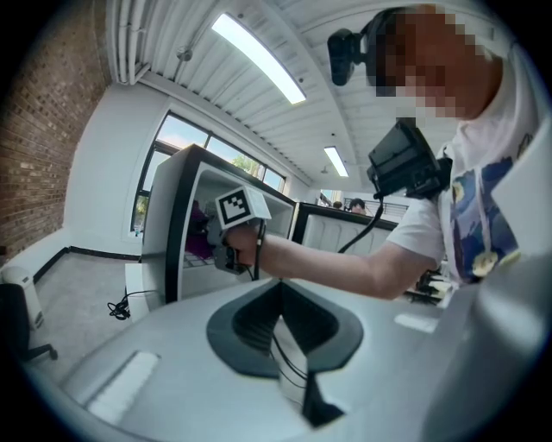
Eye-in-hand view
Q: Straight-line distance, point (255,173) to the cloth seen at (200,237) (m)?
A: 3.162m
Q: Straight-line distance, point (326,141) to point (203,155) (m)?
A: 2.592m
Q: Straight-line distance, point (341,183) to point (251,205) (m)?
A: 4.142m
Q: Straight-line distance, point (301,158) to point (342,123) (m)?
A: 1.656m
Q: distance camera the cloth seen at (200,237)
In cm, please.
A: 24.0cm
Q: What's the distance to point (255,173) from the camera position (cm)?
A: 316.1cm
